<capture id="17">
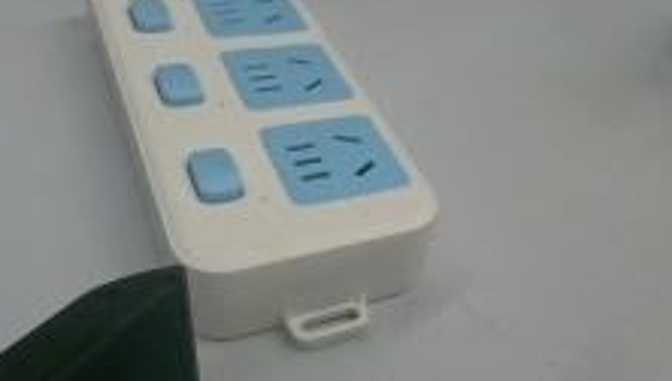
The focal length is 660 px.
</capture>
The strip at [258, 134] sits 19 centimetres from the camera.
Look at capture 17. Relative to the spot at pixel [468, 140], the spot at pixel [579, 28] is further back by 8 centimetres.
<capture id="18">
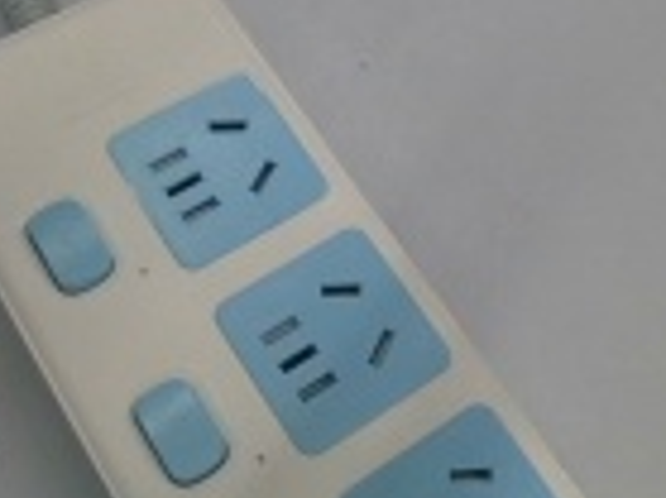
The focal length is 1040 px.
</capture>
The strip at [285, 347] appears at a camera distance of 20 centimetres.
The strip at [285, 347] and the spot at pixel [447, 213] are 6 centimetres apart.
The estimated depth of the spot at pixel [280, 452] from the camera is 19 centimetres.
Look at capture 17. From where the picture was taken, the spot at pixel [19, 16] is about 29 centimetres away.
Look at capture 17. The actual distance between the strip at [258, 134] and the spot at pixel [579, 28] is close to 22 centimetres.
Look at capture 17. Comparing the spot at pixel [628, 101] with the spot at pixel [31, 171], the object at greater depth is the spot at pixel [628, 101].
